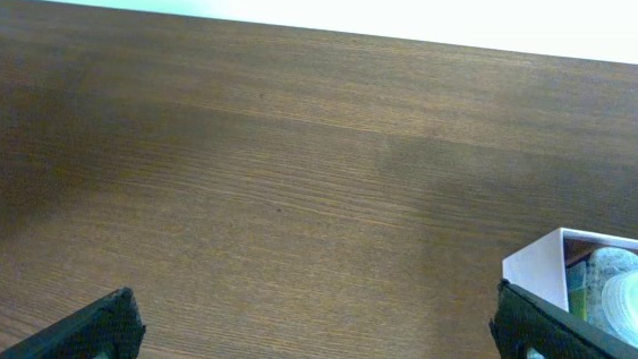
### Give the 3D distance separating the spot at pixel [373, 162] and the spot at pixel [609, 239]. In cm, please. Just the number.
20.8

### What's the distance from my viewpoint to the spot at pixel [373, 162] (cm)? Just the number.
38.8

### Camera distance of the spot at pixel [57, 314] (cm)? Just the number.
32.6

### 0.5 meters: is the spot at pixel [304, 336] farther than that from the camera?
Nope

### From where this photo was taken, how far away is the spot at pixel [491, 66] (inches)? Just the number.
17.5

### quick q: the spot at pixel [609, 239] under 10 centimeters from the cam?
Nope

